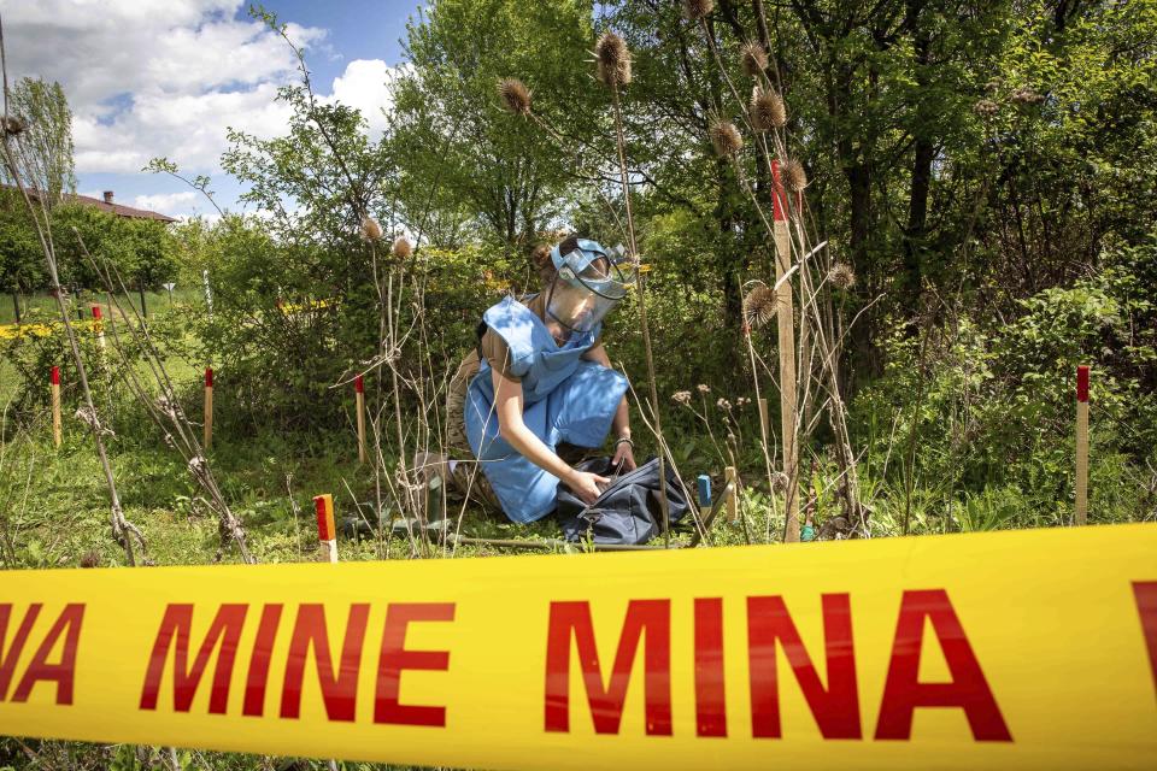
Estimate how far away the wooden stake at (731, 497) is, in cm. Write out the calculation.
Opposite edges: (730, 465), (732, 522)
Real size: about 18.1 cm
Size in the image = sqrt((732 - 730)^2 + (522 - 465)^2) = 57 px
Focal length: about 770 px
Depth = focal length * real size / size in the image = 770 * 18.1 / 57 = 244.5 cm
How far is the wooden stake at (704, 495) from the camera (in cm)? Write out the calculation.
Opposite edges: (703, 474), (706, 511)
Real size: about 15.0 cm
Size in the image = sqrt((706 - 703)^2 + (511 - 474)^2) = 37 px
Depth = focal length * real size / size in the image = 770 * 15.0 / 37 = 312.2 cm
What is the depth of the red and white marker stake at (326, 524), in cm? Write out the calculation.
Opposite edges: (322, 494), (330, 562)
Real size: about 15.0 cm
Size in the image = sqrt((330 - 322)^2 + (562 - 494)^2) = 68 px
Depth = focal length * real size / size in the image = 770 * 15.0 / 68 = 169.9 cm
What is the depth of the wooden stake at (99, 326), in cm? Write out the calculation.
Opposite edges: (97, 303), (101, 349)
Real size: about 36.1 cm
Size in the image = sqrt((101 - 97)^2 + (349 - 303)^2) = 46 px
Depth = focal length * real size / size in the image = 770 * 36.1 / 46 = 604.3 cm
